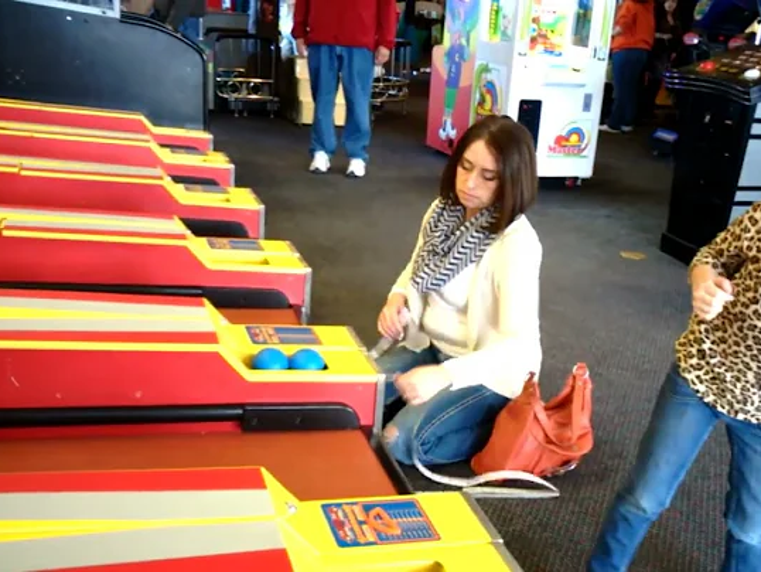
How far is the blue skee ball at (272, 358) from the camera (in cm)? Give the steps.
Edges: (251, 359), (288, 359)
True size ≈ 4.8 cm
Size in the image = 288 - 251 = 37 px
Focal length ≈ 820 px
Depth = focal length × true size / size in the image = 820 × 4.8 / 37 = 106.4 cm
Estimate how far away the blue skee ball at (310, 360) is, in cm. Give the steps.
Edges: (288, 363), (325, 363)
True size ≈ 4.8 cm
Size in the image = 325 - 288 = 37 px
Depth = focal length × true size / size in the image = 820 × 4.8 / 37 = 106.4 cm
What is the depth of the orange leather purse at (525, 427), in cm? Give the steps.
Edges: (478, 452), (590, 451)
True size ≈ 28.4 cm
Size in the image = √((590 - 478)² + (452 - 451)²) = 112 px
Depth = focal length × true size / size in the image = 820 × 28.4 / 112 = 207.9 cm
